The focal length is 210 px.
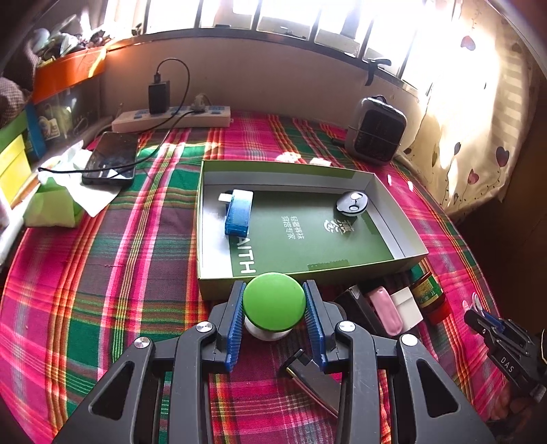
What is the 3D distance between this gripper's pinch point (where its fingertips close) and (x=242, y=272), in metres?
0.052

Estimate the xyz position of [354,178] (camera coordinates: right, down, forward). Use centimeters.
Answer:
(11.8, -7.8, 28.2)

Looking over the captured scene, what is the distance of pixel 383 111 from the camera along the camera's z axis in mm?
316

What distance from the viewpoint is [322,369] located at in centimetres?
6.6

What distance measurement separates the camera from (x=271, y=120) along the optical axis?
449mm

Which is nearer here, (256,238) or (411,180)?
(256,238)

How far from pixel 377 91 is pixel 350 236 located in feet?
1.605

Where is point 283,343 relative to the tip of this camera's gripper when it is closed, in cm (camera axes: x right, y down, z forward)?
(0.8, 4.9, 1.4)

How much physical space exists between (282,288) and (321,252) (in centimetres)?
11.3

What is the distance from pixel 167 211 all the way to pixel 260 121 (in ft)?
1.089

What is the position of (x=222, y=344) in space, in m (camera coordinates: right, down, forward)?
(-0.020, 0.044, 0.072)

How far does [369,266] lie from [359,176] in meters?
0.163

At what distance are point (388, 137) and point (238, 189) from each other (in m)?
0.324

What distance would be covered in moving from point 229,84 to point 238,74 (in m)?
0.033

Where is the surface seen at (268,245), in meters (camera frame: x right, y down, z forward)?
(-0.004, 0.012, 0.201)

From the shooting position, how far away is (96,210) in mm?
162

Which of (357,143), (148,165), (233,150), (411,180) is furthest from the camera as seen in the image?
(411,180)

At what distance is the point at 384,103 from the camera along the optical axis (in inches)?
12.49

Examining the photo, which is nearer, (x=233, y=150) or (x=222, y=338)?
(x=222, y=338)

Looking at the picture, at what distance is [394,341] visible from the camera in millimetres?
69

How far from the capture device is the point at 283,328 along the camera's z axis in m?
0.094

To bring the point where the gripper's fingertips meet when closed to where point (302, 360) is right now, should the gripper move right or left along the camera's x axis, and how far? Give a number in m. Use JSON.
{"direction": "right", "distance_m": 0.021}

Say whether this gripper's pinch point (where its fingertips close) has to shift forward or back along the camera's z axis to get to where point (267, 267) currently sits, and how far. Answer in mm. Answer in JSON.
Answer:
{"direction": "forward", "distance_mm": 54}

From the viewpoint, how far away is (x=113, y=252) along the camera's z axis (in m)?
0.159

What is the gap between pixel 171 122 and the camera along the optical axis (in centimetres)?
33.5

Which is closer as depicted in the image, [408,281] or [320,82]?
[408,281]

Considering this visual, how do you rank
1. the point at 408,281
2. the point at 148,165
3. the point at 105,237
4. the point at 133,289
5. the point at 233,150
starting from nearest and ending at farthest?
the point at 133,289
the point at 105,237
the point at 408,281
the point at 148,165
the point at 233,150
